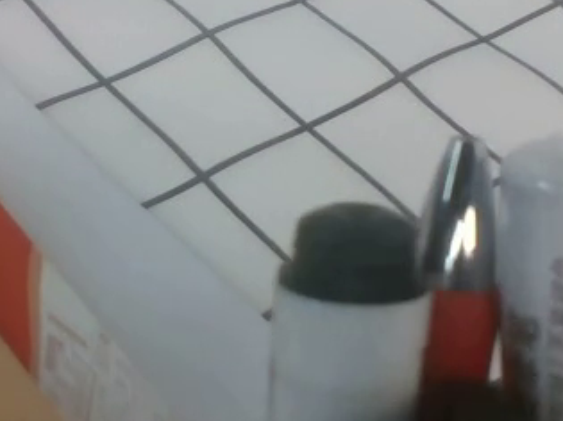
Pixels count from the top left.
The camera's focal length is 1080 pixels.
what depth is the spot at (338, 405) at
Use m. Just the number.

0.11

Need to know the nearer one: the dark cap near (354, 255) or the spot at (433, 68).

dark cap near (354, 255)

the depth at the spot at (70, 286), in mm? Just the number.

253

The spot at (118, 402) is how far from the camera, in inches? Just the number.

9

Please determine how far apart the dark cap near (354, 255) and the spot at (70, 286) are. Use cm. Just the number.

15

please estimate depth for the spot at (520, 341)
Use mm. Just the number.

110

